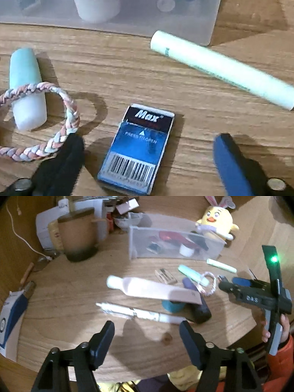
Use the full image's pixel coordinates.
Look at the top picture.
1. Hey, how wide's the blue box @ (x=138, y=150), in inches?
approx. 1.1 in
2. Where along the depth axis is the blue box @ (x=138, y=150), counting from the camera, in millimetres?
approx. 118 mm
